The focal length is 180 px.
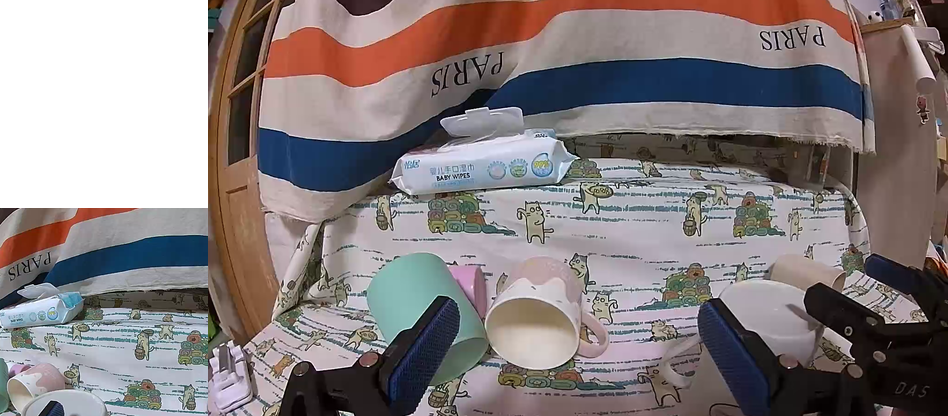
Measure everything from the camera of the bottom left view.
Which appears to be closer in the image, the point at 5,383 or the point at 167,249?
the point at 5,383

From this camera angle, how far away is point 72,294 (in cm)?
43.4

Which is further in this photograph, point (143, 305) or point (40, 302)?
point (143, 305)

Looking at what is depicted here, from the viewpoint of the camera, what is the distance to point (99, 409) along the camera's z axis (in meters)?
0.13

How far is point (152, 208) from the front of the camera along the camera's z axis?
32.9cm

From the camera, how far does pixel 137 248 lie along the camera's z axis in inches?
14.27

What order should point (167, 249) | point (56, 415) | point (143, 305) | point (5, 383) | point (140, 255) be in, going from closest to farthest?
point (56, 415), point (5, 383), point (167, 249), point (140, 255), point (143, 305)

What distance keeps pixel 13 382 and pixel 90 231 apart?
1.140ft

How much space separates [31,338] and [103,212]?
1.081 feet

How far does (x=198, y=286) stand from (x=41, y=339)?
14.12 inches

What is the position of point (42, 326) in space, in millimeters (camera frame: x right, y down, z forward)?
(-142, 27, 391)

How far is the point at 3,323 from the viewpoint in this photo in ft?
1.34

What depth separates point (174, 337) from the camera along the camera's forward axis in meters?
0.30

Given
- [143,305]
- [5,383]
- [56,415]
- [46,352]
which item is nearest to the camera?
[56,415]

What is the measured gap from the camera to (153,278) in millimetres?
352

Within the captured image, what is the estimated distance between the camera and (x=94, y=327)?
350mm

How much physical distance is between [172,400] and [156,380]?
0.05 m

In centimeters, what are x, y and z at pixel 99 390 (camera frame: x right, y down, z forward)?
(-1.3, 16.1, 34.4)

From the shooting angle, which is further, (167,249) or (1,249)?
(1,249)

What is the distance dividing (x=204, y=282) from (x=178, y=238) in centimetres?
10.5

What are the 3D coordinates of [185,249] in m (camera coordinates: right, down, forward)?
(0.154, -0.132, 0.317)

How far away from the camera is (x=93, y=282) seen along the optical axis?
0.44 metres

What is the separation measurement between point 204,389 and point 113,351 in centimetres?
19.1
